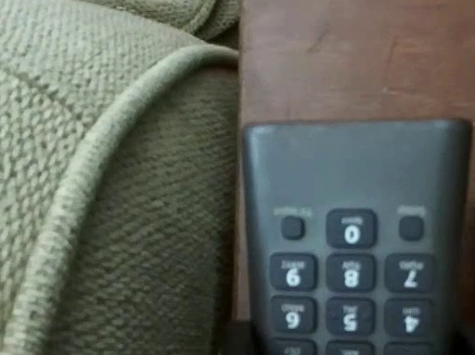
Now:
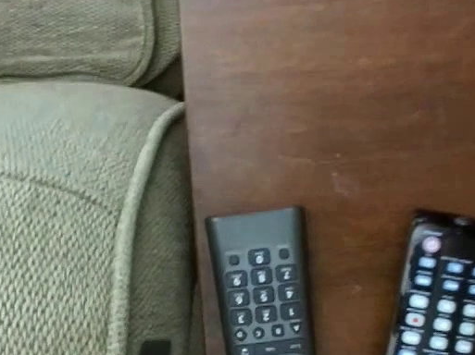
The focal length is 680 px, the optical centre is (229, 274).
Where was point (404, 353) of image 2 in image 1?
out of view
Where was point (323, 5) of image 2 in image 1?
out of view
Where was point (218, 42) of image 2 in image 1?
out of view
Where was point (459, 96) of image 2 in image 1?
out of view
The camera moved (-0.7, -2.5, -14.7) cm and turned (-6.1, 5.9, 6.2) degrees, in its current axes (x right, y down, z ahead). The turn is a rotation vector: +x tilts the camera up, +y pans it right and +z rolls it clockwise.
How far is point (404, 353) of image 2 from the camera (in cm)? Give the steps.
Match in image 1: out of view, so can't triangulate
Depth by eye ≈ 35.2 cm
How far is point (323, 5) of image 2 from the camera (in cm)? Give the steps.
Match in image 1: out of view, so can't triangulate
Depth by eye ≈ 36.2 cm
